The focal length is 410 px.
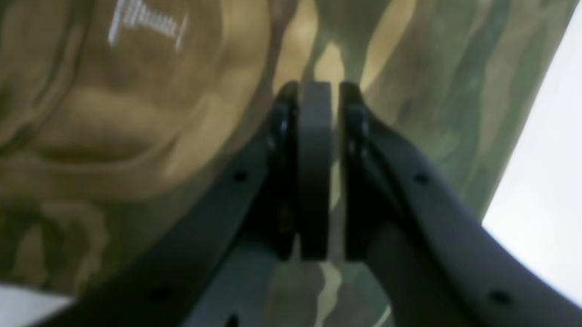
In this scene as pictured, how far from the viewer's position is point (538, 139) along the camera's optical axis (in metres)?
0.186

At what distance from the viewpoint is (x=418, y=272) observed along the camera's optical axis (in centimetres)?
6.8

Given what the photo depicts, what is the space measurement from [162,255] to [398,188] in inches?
1.69

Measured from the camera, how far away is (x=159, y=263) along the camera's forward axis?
0.066 metres

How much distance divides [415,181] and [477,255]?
2.0 cm

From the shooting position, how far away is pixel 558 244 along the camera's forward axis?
19.4 cm

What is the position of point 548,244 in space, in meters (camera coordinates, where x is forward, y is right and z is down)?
(0.195, 0.128, 0.041)

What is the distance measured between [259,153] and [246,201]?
0.016 m

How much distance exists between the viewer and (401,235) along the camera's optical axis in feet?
0.242

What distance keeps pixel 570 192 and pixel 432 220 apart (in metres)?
0.165

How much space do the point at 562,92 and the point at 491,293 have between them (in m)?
0.168

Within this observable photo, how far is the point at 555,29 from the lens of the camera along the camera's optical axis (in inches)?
6.85

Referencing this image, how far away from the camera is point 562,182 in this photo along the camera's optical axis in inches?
7.43

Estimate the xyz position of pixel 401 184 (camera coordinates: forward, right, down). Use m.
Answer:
(0.077, 0.021, 0.004)

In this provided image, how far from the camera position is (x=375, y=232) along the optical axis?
87 mm

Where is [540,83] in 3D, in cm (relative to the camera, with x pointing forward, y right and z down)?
(18.1, 11.7, -3.7)

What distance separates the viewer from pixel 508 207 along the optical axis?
19.4 centimetres

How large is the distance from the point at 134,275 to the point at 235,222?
0.058ft
